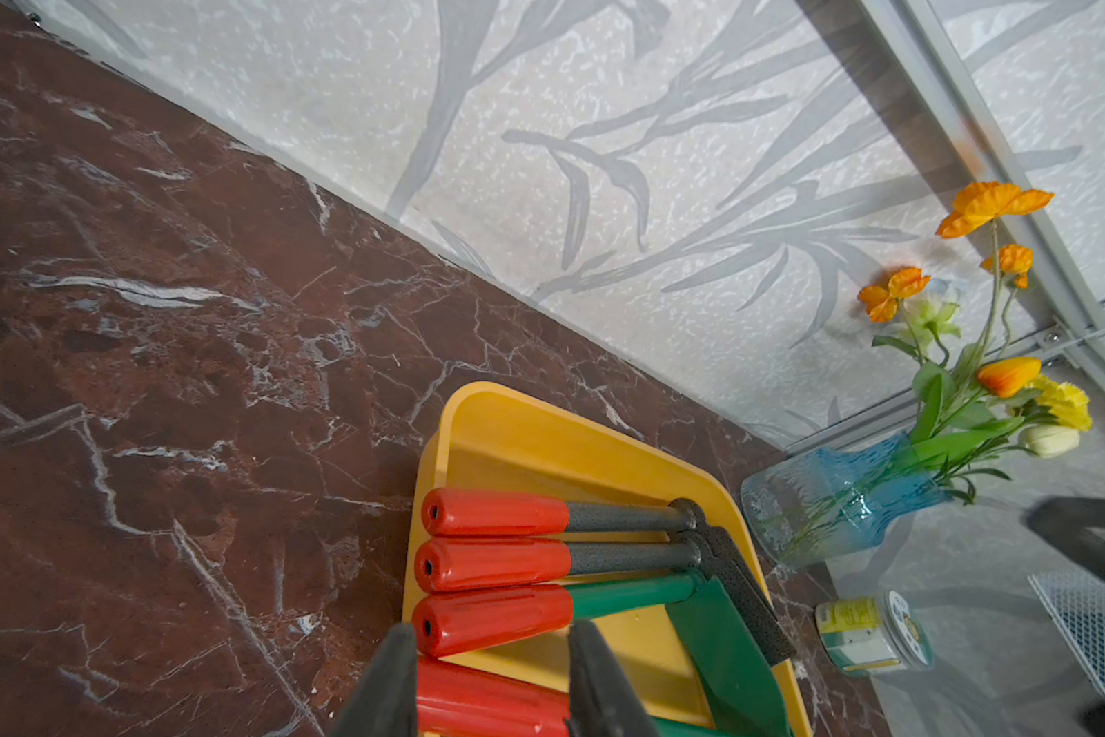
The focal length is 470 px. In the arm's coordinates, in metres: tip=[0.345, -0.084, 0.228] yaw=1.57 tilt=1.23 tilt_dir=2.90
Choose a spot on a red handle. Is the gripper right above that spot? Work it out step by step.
Red handle: pixel (462, 564)
Going straight down, the gripper lands at: (249, 731)
Offset right in the picture ≈ 0.062 m
Offset up in the picture ≈ 0.062 m
Picture right, in the arm's axes = (cos(yaw), sin(yaw)) = (cos(1.57), sin(1.57)) = (0.001, 1.000)
Picture up, in the arm's axes = (-sin(yaw), cos(yaw)) = (-1.000, 0.001)
Move = offset right × picture right + offset up × picture up = 0.062 × (0.001, 1.000) + 0.062 × (-1.000, 0.001) = (-0.062, 0.062) m
New position = tip + move = (0.345, -0.084) + (-0.062, 0.062) = (0.283, -0.022) m
Length of the move = √((-0.062)² + 0.062²) = 0.088 m
Lined up (within 0.02 m)? 0.088 ≥ 0.02, so no
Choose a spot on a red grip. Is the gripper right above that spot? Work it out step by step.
Red grip: pixel (462, 621)
Going straight down, the gripper lands at: (249, 731)
Offset right in the picture ≈ 0.064 m
Offset up in the picture ≈ 0.038 m
Picture right, in the arm's axes = (cos(yaw), sin(yaw)) = (cos(1.57), sin(1.57)) = (0.001, 1.000)
Picture up, in the arm's axes = (-sin(yaw), cos(yaw)) = (-1.000, 0.001)
Move = offset right × picture right + offset up × picture up = 0.064 × (0.001, 1.000) + 0.038 × (-1.000, 0.001) = (-0.038, 0.064) m
New position = tip + move = (0.345, -0.084) + (-0.038, 0.064) = (0.307, -0.020) m
Length of the move = √((-0.038)² + 0.064²) = 0.074 m
Lined up (within 0.02 m)? 0.074 ≥ 0.02, so no
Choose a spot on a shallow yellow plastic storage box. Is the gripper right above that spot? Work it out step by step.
Shallow yellow plastic storage box: pixel (508, 443)
Going straight down, the gripper lands at: (249, 731)
Offset right in the picture ≈ 0.144 m
Offset up in the picture ≈ 0.197 m
Picture right, in the arm's axes = (cos(yaw), sin(yaw)) = (cos(1.57), sin(1.57)) = (0.001, 1.000)
Picture up, in the arm's axes = (-sin(yaw), cos(yaw)) = (-1.000, 0.001)
Move = offset right × picture right + offset up × picture up = 0.144 × (0.001, 1.000) + 0.197 × (-1.000, 0.001) = (-0.197, 0.144) m
New position = tip + move = (0.345, -0.084) + (-0.197, 0.144) = (0.148, 0.060) m
Length of the move = √((-0.197)² + 0.144²) = 0.244 m
Lined up (within 0.02 m)? 0.244 ≥ 0.02, so no
